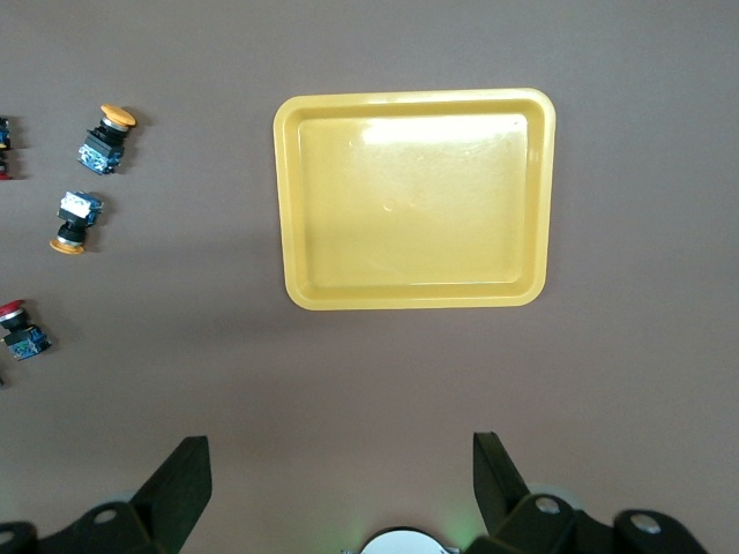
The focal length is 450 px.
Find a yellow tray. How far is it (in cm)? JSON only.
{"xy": [417, 193], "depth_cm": 57.0}
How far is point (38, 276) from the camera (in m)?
0.614
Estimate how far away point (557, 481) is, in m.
0.660
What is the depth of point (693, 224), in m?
0.566
